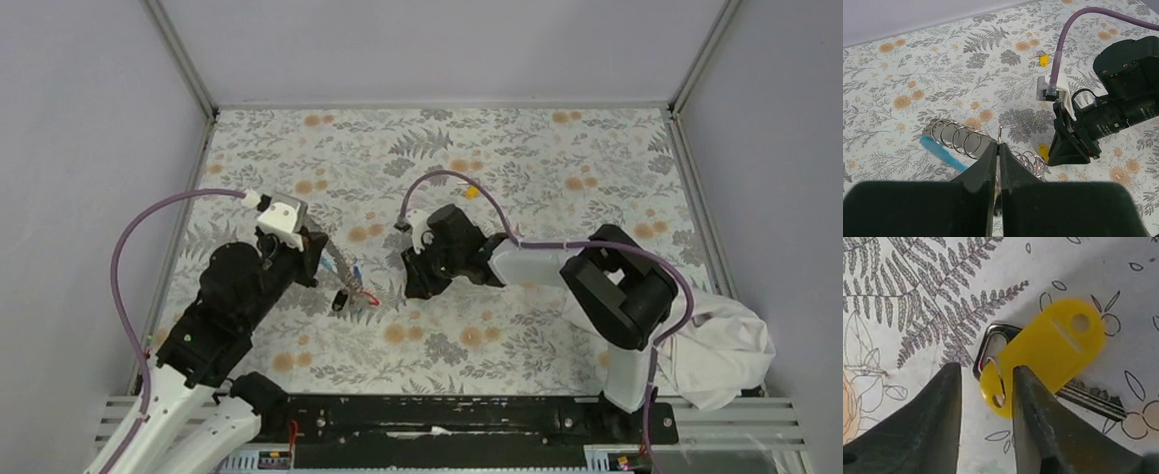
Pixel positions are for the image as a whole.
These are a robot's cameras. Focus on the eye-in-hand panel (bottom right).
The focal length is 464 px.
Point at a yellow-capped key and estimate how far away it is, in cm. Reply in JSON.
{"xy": [1052, 352], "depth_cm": 14.4}
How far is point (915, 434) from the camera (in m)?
0.09
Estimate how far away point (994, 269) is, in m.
0.15
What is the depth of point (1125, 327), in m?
0.14
